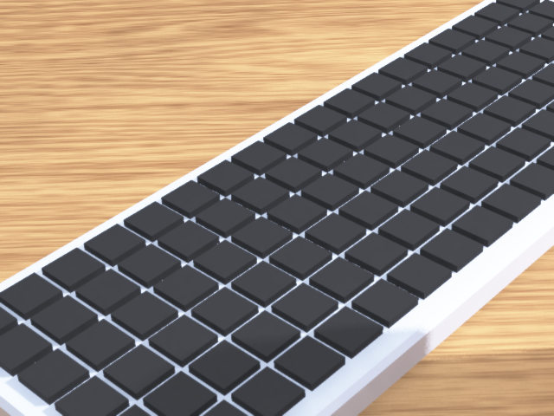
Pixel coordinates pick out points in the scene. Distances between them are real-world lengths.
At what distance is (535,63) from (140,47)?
200 millimetres

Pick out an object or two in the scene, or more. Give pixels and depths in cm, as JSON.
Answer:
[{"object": "keyboard", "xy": [306, 243], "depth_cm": 39.2}]

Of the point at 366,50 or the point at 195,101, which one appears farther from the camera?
the point at 366,50

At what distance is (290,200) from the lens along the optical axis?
414mm

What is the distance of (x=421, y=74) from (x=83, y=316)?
0.686 ft

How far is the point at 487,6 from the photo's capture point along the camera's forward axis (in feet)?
1.792

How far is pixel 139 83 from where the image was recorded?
0.530 meters

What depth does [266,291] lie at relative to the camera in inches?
14.60

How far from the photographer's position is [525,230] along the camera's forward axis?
39.8cm

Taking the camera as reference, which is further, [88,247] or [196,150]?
[196,150]

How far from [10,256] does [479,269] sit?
0.178 m

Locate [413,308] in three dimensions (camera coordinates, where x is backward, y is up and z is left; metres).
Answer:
(-0.365, -0.033, -0.046)

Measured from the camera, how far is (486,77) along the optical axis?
487 millimetres

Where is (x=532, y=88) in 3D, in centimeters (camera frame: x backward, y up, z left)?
(-47.7, 5.2, -11.2)

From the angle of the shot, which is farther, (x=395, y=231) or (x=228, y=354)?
(x=395, y=231)

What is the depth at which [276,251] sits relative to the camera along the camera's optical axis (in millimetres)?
389

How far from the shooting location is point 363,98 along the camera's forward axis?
476 mm

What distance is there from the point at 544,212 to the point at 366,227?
6.7 centimetres
